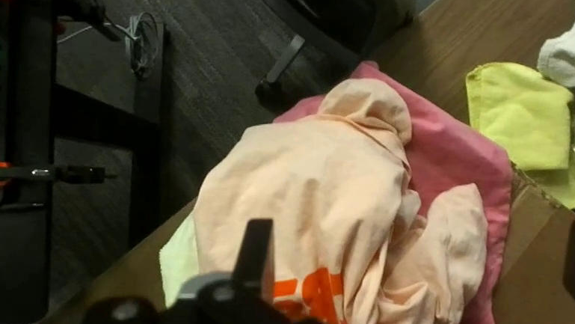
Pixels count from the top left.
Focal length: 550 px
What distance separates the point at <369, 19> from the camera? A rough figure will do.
Approximately 826 mm
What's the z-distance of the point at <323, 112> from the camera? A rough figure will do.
Approximately 500 mm
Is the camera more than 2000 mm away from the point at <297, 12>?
No
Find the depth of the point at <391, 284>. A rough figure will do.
Approximately 464 mm
